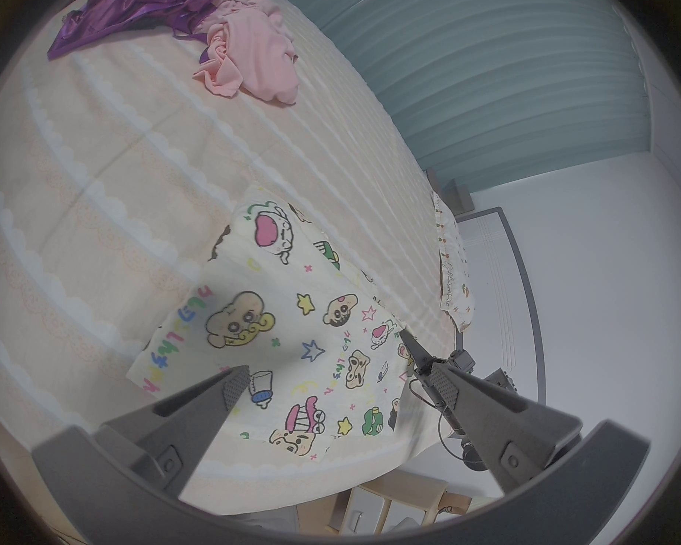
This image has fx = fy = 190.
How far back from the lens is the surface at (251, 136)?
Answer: Depth: 8.0 inches.
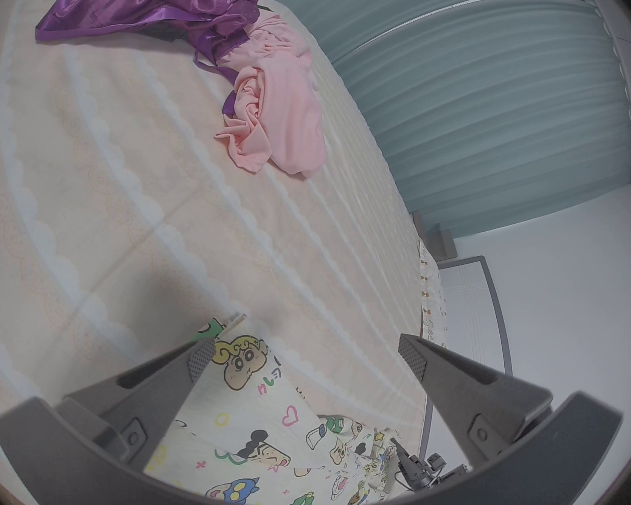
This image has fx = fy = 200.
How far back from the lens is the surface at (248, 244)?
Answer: Depth: 7.6 inches.
